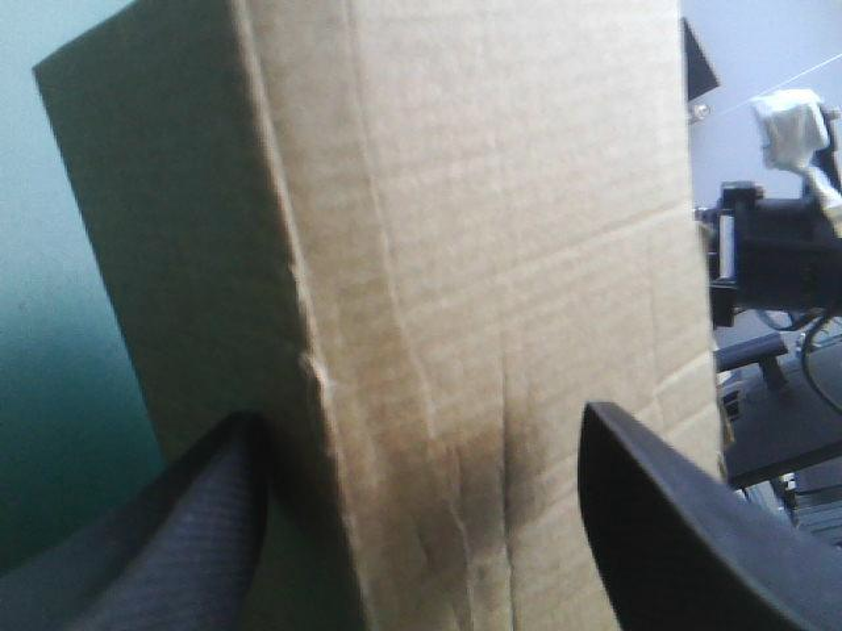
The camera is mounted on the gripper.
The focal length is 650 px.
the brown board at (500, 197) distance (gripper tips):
5 cm
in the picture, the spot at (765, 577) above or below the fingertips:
below
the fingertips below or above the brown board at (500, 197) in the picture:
below
